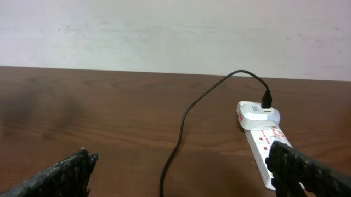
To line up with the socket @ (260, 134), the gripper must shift right.
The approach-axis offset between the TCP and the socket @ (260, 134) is 192 mm.
